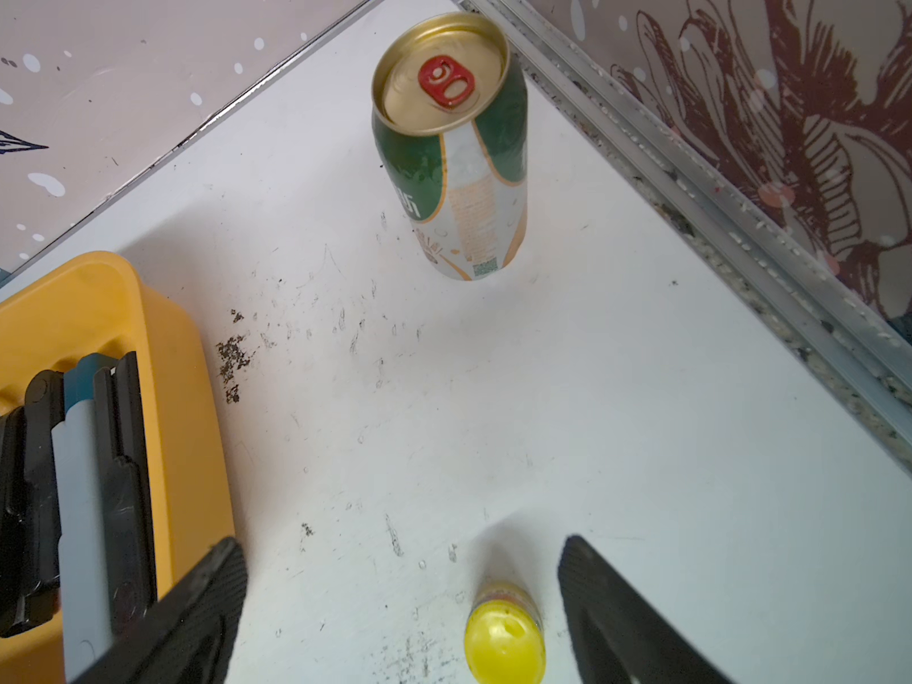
After a 5 centimeters push forward along its pointing axis, is the end effector still shy of the upright can?
yes
Align with the upright can: left or right? Answer in a sentence.
The answer is right.
In gripper coordinates, how is the yellow cap offset from the fingertips? Roughly is fine. Answer in a sentence.
I'd say 4 centimeters right, 9 centimeters down and 3 centimeters forward.
